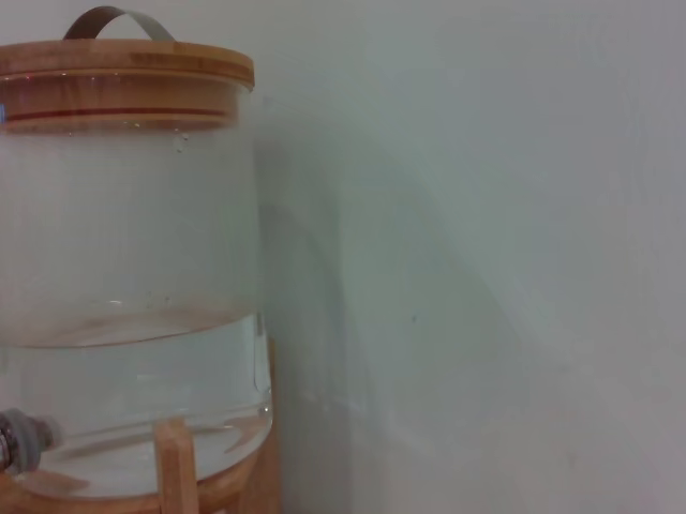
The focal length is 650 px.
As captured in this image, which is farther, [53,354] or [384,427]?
[384,427]

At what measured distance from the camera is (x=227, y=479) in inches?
13.51

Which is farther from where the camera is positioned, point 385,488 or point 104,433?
point 385,488

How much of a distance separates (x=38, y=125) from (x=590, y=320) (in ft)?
0.98

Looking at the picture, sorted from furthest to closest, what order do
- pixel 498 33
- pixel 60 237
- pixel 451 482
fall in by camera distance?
pixel 451 482
pixel 498 33
pixel 60 237

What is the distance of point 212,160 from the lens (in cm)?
34.3

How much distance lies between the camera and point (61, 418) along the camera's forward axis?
1.079ft

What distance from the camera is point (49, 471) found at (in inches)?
13.21

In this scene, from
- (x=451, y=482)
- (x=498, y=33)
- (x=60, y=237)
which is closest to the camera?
(x=60, y=237)

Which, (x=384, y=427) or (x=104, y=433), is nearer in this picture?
(x=104, y=433)

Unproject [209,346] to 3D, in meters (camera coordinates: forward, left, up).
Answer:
(0.346, 0.075, -0.046)

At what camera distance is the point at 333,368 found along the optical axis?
0.46 metres

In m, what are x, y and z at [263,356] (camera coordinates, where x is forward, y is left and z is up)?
(0.380, 0.051, -0.056)

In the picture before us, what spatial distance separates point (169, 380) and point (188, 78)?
0.498 feet

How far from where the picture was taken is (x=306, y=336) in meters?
0.47

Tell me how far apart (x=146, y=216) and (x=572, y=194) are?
0.742 ft

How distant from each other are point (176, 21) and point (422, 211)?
23.8cm

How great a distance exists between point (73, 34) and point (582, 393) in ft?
1.12

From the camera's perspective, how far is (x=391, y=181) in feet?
1.35

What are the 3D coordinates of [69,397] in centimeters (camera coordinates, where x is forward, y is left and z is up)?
(32.7, 14.0, -6.9)

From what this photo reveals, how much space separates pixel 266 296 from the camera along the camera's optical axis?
483mm

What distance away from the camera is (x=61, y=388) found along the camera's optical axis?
1.068 feet

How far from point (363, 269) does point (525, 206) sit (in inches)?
4.59
